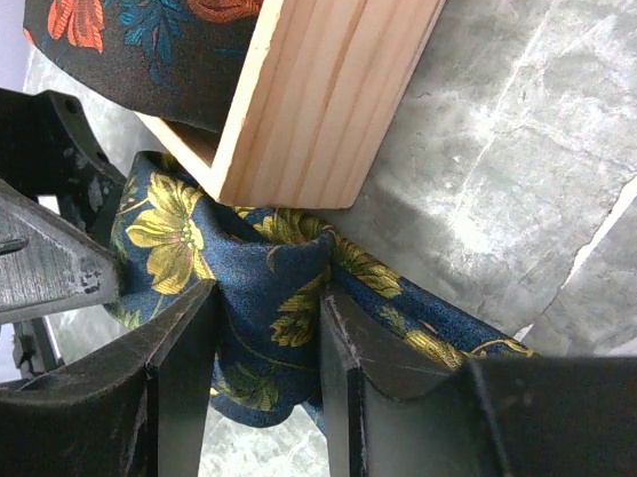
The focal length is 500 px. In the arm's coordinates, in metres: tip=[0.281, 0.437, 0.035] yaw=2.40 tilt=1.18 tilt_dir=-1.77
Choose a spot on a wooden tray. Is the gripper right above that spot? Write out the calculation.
Wooden tray: pixel (351, 8)
Spot straight below the gripper: (322, 288)
Error right in the image: about 0.045 m
Error up in the image: about 0.067 m
Image right, in the arm's axes = (cos(yaw), sin(yaw)) = (cos(2.40), sin(2.40)) = (-0.737, 0.675)
Image up, in the arm's axes = (-sin(yaw), cos(yaw)) = (-0.675, -0.737)
Move = error right * image right + error up * image up = 0.045 * (-0.737, 0.675) + 0.067 * (-0.675, -0.737) = (-0.078, -0.019) m
Target = tip + move = (0.281, 0.437) + (-0.078, -0.019) = (0.203, 0.418) m
Distance to move = sqrt((-0.078)^2 + (-0.019)^2) = 0.080 m
Lined up (within 0.02 m)? 0.080 >= 0.02, so no
